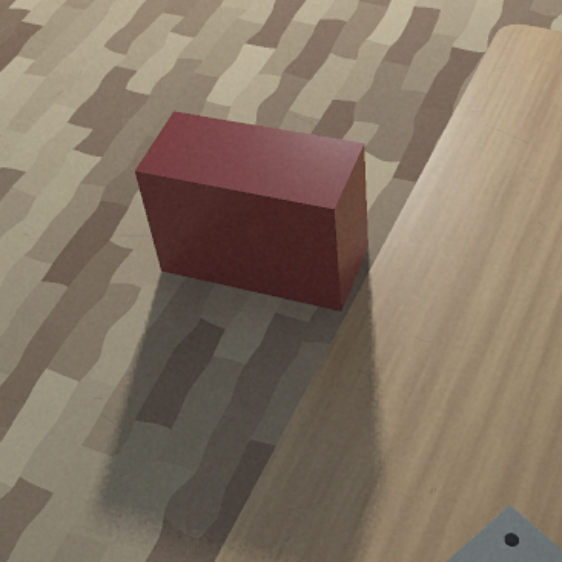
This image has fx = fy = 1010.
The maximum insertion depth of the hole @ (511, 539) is 0.007 m.
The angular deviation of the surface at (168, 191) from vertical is 0 degrees.
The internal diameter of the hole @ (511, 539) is 0.005 m.
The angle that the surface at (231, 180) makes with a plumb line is 89 degrees.
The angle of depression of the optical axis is 49 degrees.
